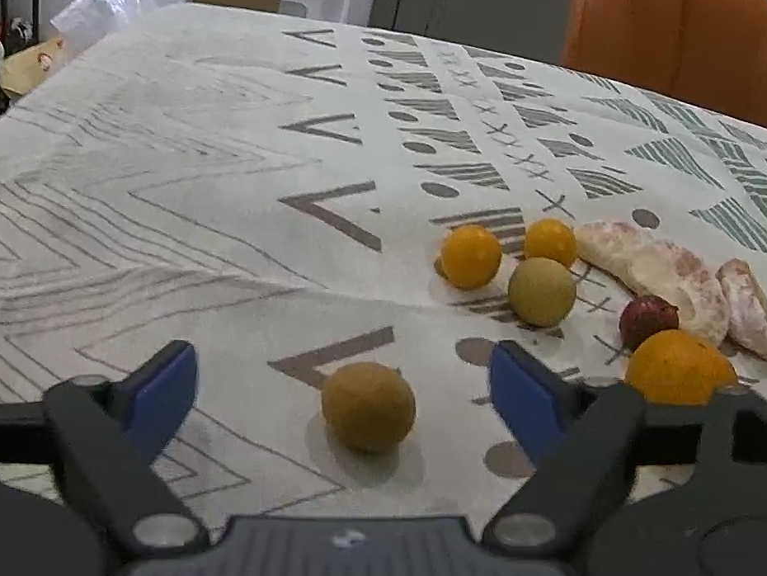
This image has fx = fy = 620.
Which way does the greenish fruit at (540, 290) slide in the picture if it's pulled away from the brownish-yellow fruit at (369, 408), left or right?
right
Cutting away the image from the bottom up, is the brownish-yellow fruit at (369, 408) gone before the greenish fruit at (540, 290)?
yes
Tapping the brownish-yellow fruit at (369, 408) on its right side as the camera sees it: will that move the brownish-yellow fruit at (369, 408) away from the greenish fruit at (540, 290)?
yes
